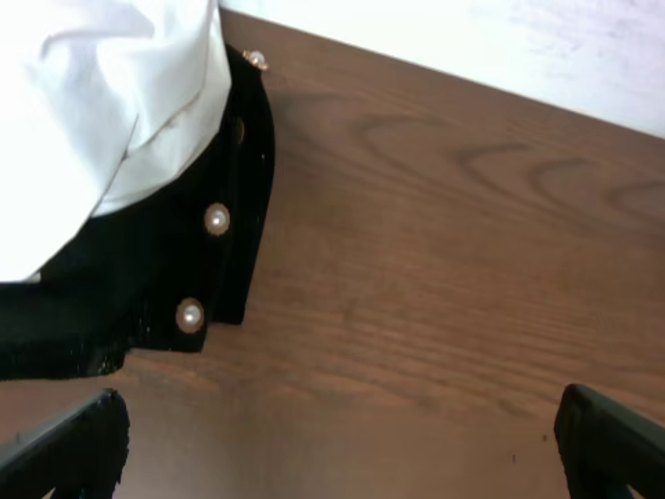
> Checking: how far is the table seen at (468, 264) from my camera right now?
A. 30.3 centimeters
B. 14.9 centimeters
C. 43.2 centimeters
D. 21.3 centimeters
C
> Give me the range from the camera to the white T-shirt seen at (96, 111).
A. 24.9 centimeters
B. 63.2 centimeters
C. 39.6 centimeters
A
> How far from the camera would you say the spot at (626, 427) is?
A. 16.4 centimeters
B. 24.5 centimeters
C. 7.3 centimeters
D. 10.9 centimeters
C
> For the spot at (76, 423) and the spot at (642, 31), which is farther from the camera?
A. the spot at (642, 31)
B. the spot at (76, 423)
A
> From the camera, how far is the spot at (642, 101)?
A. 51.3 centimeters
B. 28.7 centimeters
A
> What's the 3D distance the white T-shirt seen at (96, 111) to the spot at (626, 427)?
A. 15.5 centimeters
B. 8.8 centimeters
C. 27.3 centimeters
C
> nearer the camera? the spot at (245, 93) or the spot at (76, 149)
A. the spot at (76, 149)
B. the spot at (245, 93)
A
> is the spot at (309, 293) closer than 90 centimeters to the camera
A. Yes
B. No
A
